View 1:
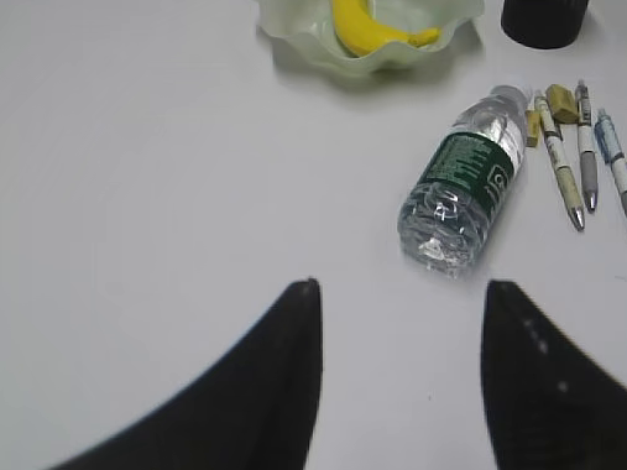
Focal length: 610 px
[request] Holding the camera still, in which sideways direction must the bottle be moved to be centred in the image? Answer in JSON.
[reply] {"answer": "left"}
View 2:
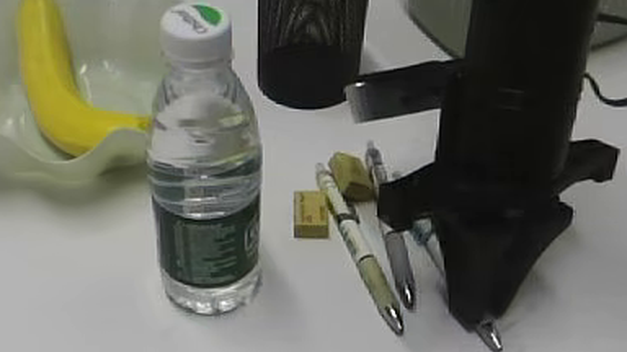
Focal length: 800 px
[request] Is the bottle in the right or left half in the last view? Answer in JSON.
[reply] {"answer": "left"}
